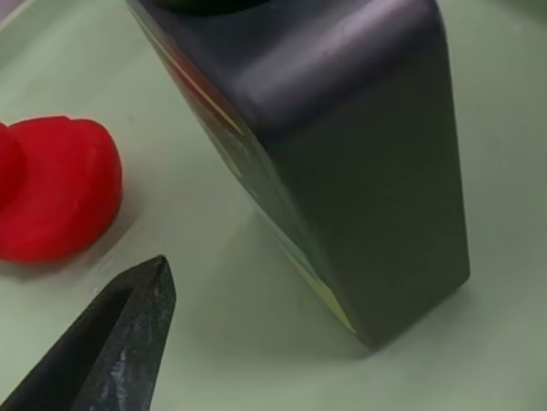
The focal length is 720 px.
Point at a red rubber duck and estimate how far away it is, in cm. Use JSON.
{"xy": [24, 177], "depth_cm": 19.6}
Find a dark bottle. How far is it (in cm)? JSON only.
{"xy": [281, 1], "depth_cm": 10.2}
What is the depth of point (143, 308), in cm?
10.8
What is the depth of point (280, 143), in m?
0.10
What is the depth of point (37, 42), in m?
0.25
